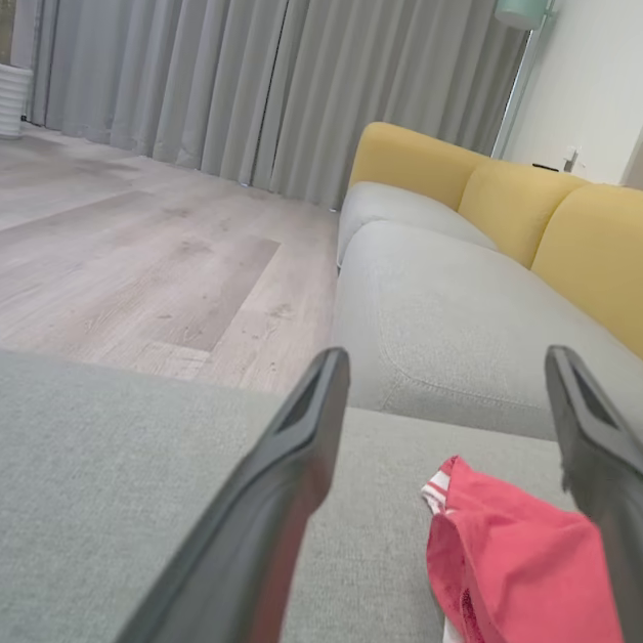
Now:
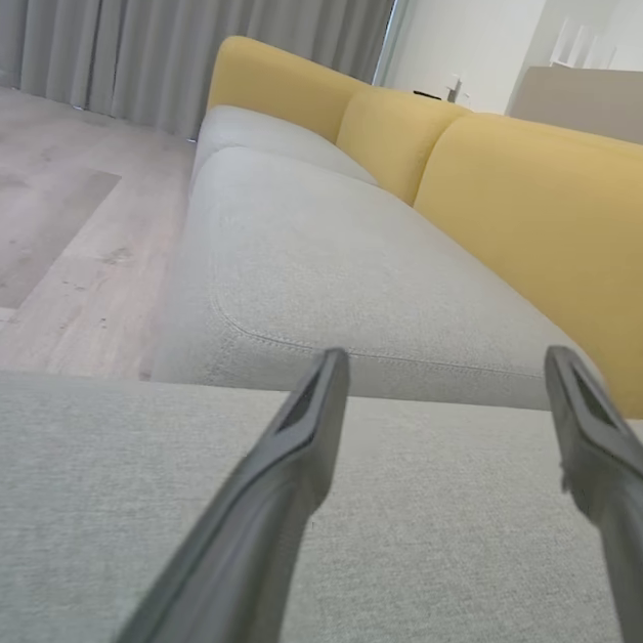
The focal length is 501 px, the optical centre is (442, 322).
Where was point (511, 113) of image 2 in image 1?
[626, 183]
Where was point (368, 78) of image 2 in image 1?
[487, 151]
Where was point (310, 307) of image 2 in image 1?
[457, 359]
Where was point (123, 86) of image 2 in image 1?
[280, 166]
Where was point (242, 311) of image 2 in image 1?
[406, 361]
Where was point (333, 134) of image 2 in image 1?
[456, 204]
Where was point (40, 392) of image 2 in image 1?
hidden
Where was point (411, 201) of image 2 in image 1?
[529, 265]
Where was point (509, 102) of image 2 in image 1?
[624, 173]
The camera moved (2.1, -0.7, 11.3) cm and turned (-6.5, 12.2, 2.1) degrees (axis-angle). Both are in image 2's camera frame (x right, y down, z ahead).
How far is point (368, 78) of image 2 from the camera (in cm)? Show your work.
In image 1: (487, 151)
Lens distortion: small
Without the rotation = (487, 151) rotated by (6.5, -12.2, -2.1) degrees = (372, 84)
Parallax in y = 84 - 78 = 6 px, too small to triangulate
Estimated depth: about 330.6 cm
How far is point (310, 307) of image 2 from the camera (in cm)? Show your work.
In image 1: (457, 359)
Lens distortion: small
Without the rotation = (457, 359) rotated by (6.5, -12.2, -2.1) degrees = (350, 303)
Parallax in x = 350 - 310 = 40 px
Pixels from centre = 350 - 442 = -92 px
Depth = (focal length * move right - pixels from centre * move ahead) / parallax = (501 * 2.1 - (-92) * 11.3) / 40 = (1052.1 - (-1039.6)) / 40 = 2091.7 / 40 = 52.3 cm
